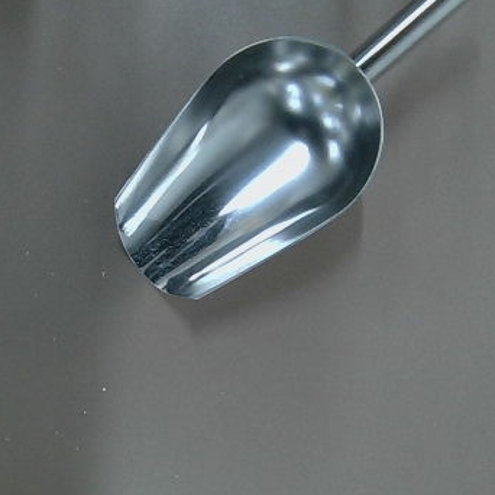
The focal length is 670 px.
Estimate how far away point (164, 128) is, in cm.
37.3
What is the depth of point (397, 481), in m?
0.356
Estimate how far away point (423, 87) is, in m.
0.368
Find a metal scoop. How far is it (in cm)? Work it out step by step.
Position in the image: (255, 157)
Opposite edges: (241, 49), (370, 178)
Apparent size = √((370 - 241)² + (178 - 49)²) = 182 px
Physical size ≈ 9.0 cm
Distance from the camera = focal length × physical size / apparent size = 670 × 9.0 / 182 = 33.1 cm
